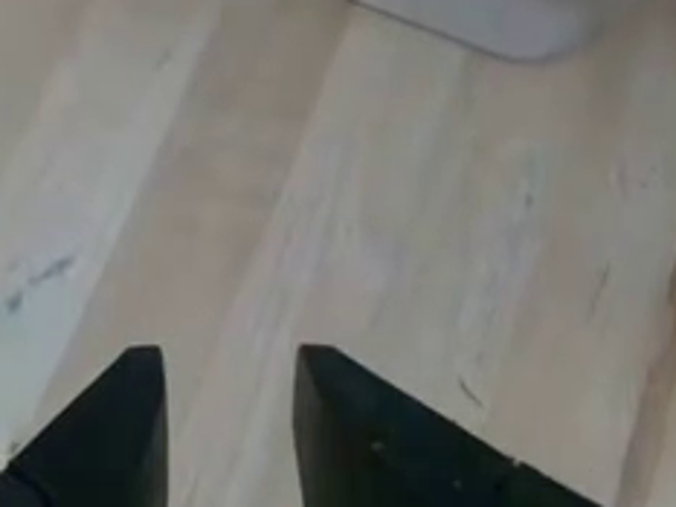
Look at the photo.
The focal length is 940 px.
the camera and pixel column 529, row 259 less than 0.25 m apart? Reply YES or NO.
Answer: NO.
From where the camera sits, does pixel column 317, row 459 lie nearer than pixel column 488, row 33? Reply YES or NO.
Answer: YES.
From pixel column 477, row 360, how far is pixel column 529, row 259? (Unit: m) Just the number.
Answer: 0.043
